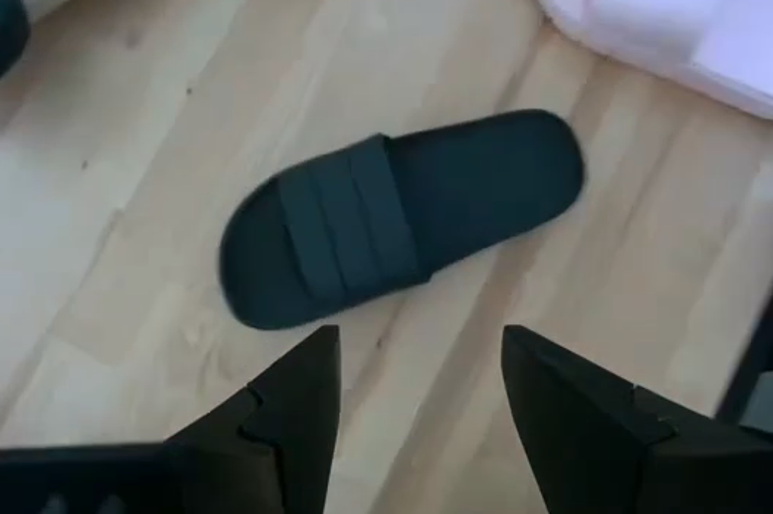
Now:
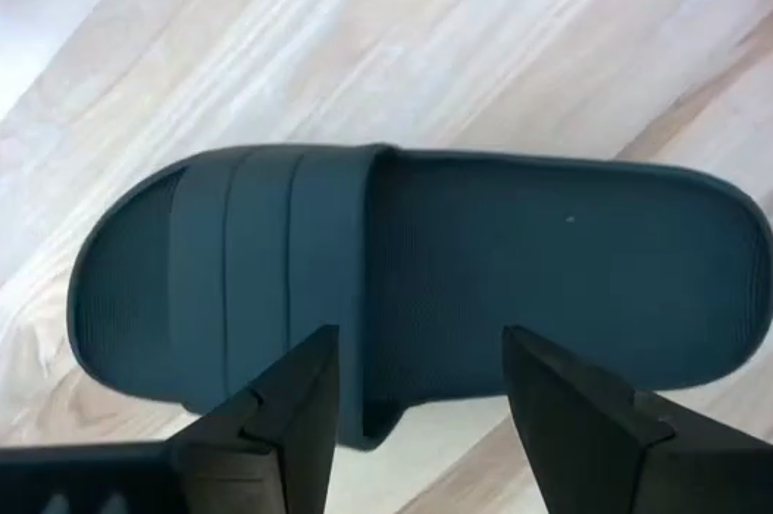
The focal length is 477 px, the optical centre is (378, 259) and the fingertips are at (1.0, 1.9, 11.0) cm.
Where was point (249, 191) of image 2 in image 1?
[324, 176]
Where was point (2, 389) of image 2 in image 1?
[167, 375]
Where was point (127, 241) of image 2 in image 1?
[252, 231]
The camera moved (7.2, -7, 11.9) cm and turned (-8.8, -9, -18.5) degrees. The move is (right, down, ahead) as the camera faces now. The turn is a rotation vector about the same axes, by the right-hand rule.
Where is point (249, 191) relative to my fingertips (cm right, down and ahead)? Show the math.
Same point in image 1: (324, 176)
Lens distortion: small
With the camera's turn undone = (324, 176) rotated by (8.8, 9, 18.5) degrees = (440, 98)
Shift in x = 440 - 249 = 191 px
Pixels from centre = 440 - 378 = 62 px
Depth = (focal length × move right - pixels from centre × move ahead) / shift = (477 × 7.2 - 62 × 11.9) / 191 = (3434.4 - 737.8) / 191 = 2696.6 / 191 = 14.1 cm
Right of the camera = (x - centre x) × depth / focal length = (249 - 378) × 14.1 / 477 = -3.8 cm
Down from the camera = (y - centre y) × depth / focal length = (191 - 259) × 14.1 / 477 = -2.0 cm
Offset = (right, down, depth) - fingertips = (-3.8, -2.0, 14.1) - (1.0, 1.9, 11.0) = (-4.8, -3.9, 3.1) cm
Between the fingers? no
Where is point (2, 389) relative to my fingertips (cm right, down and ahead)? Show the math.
Same point in image 1: (167, 375)
Lens distortion: small
With the camera's turn undone = (167, 375) rotated by (8.8, 9, 18.5) degrees = (240, 241)
Shift in x = 240 - 2 = 238 px
Pixels from centre = 240 - 378 = -138 px
Depth = (focal length × move right - pixels from centre × move ahead) / shift = (477 × 7.2 - (-138) × 11.9) / 238 = (3434.4 - (-1642.2)) / 238 = 5076.6 / 238 = 21.3 cm
Right of the camera ≈ -17.1 cm
Down from the camera ≈ 5.9 cm
Offset = (right, down, depth) - fingertips = (-17.1, 5.9, 21.3) - (1.0, 1.9, 11.0) = (-18.1, 4.0, 10.3) cm
Between the fingers? no
